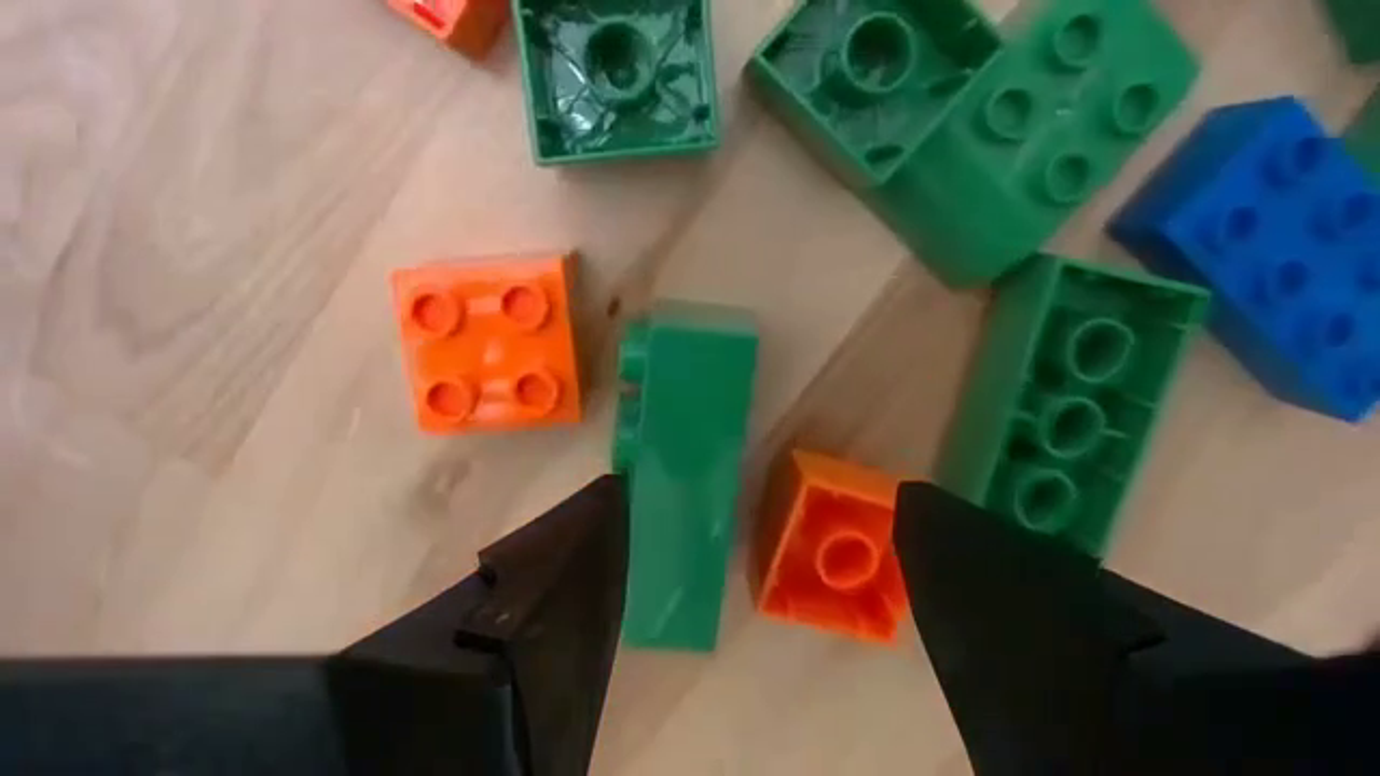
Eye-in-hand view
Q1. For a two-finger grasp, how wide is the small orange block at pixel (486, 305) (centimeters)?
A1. Best guess: 3.1 centimeters.

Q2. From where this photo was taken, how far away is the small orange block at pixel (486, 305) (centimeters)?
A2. I'd estimate 12.6 centimeters.

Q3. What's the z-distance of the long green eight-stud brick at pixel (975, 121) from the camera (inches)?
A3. Roughly 5.0 inches.

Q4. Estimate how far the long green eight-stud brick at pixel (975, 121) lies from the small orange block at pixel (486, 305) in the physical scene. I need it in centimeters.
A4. roughly 9.5 centimeters

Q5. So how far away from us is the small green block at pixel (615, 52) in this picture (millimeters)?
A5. Depth: 118 millimeters.

